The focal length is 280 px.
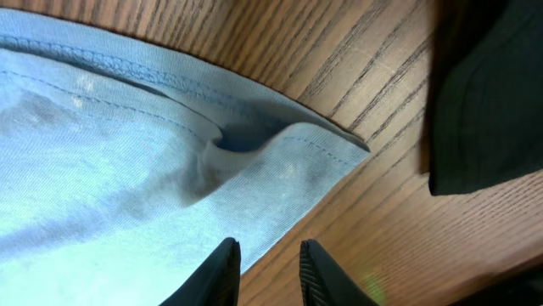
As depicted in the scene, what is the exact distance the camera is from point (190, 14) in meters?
0.08

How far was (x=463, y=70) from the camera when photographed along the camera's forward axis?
90 millimetres

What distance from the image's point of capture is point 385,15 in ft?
0.28

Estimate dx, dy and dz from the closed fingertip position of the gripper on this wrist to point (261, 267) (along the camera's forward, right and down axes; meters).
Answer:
(0.074, -0.004, 0.036)

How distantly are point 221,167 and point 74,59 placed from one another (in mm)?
64

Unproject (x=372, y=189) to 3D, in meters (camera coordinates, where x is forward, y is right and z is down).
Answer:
(0.130, 0.049, 0.018)

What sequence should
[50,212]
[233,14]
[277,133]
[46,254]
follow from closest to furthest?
1. [233,14]
2. [277,133]
3. [50,212]
4. [46,254]

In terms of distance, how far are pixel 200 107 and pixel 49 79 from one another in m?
0.05

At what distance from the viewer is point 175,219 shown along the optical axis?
0.458ft

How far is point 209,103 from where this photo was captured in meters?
0.10

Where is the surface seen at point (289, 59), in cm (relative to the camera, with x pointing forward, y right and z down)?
(9.3, 0.7, -3.1)

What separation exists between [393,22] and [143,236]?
0.494 ft

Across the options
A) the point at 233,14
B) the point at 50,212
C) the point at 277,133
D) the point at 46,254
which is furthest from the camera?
the point at 46,254

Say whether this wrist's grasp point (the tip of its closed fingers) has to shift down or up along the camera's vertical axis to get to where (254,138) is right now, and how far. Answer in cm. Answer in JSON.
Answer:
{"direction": "up", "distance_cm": 4.0}

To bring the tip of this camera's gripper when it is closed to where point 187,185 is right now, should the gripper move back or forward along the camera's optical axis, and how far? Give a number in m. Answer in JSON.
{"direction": "forward", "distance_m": 0.029}

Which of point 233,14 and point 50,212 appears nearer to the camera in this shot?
point 233,14

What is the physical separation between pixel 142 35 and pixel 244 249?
0.389 ft

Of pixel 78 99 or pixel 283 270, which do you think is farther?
pixel 283 270

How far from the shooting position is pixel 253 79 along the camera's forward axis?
9.7 centimetres

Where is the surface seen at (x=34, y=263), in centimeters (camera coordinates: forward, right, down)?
(16.1, -13.9, 6.6)

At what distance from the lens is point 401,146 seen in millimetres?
116

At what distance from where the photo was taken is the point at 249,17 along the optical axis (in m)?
0.09

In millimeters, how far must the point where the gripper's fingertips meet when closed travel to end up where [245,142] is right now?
43

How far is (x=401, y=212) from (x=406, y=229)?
1.5 cm

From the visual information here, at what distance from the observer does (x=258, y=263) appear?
16.6 centimetres

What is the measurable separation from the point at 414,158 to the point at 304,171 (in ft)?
0.16
